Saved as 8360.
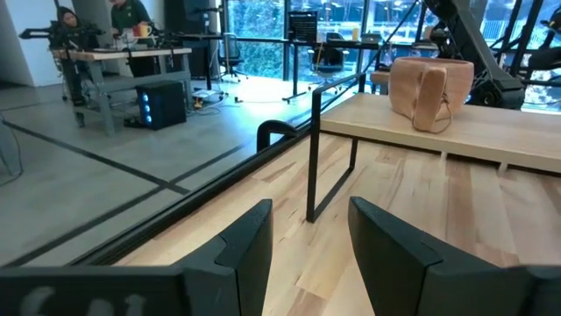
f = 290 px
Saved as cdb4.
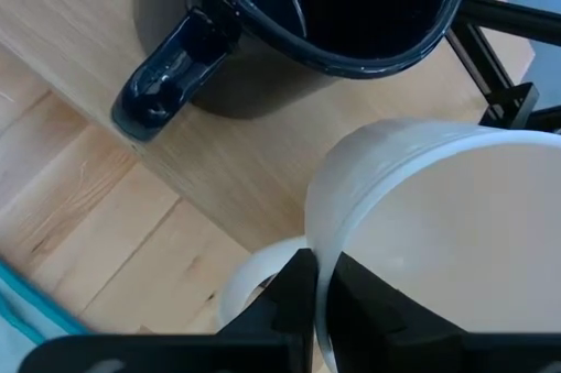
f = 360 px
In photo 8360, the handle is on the right.
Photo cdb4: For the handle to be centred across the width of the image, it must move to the right.
